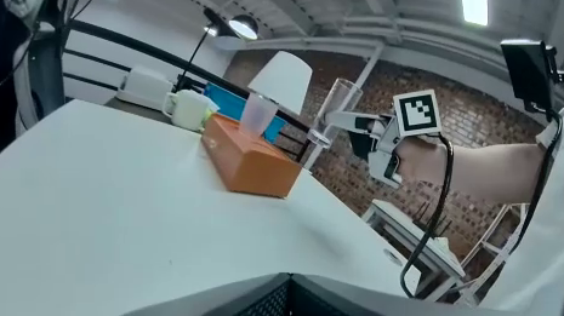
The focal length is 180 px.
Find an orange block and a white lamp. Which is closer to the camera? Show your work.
Orange block: at (249, 165), depth ≈ 30.3 cm
White lamp: at (282, 85), depth ≈ 56.3 cm
Depths: 30.3 < 56.3
Answer: orange block
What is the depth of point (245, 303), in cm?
6.6
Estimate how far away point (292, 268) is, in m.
0.221
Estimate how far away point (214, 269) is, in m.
0.160
